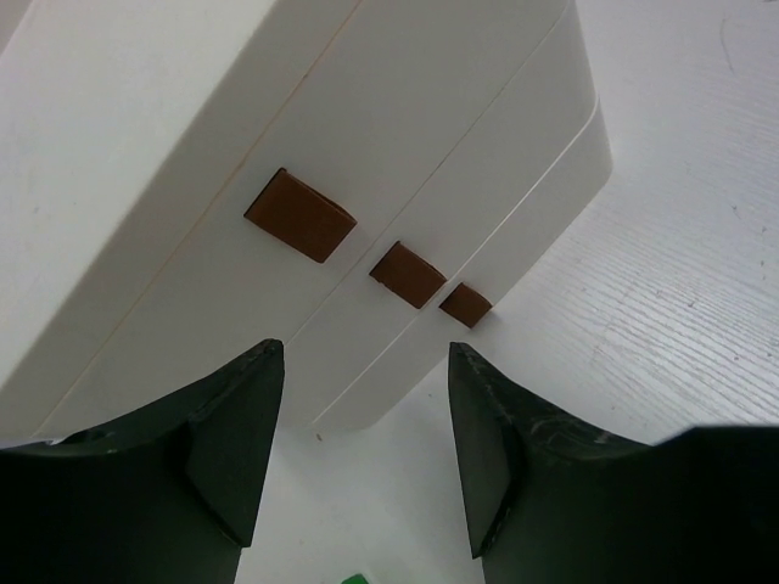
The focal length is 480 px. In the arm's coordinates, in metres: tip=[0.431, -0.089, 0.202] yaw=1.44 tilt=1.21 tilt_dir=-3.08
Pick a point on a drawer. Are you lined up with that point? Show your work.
Drawer: at (409, 73)
Going straight down, the gripper lands at: (504, 394)
Gap right in the image ≈ 0.022 m, after correcting for the viewing angle (in raw pixels, the point is left of the landing spot)
Gap up in the image ≈ 0.089 m
Image right, in the arm's axes = (cos(yaw), sin(yaw)) = (cos(1.44), sin(1.44)) = (0.130, 0.991)
Image up, in the arm's axes = (-sin(yaw), cos(yaw)) = (-0.991, 0.130)
Move = gap right × image right + gap up × image up = 0.022 × (0.130, 0.991) + 0.089 × (-0.991, 0.130) = (-0.085, 0.033) m
New position = tip + move = (0.431, -0.089) + (-0.085, 0.033) = (0.346, -0.056) m
Length of the move = √((-0.085)² + 0.033²) = 0.091 m
Lined up (within 0.02 m)? 0.091 ≥ 0.02, so no
